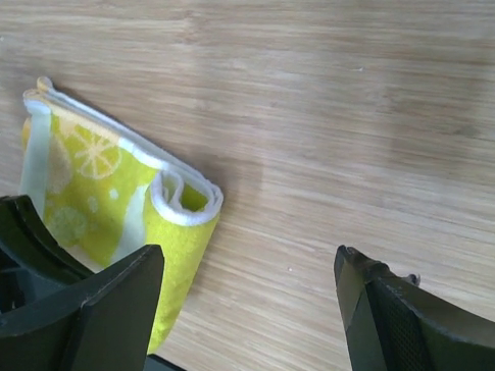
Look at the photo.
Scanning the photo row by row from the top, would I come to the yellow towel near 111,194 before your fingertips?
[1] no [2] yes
2
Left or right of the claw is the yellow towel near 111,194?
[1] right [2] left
2
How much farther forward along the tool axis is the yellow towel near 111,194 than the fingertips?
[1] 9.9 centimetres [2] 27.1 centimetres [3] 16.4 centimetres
1
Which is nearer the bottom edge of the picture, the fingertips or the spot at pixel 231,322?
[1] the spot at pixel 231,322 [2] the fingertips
1
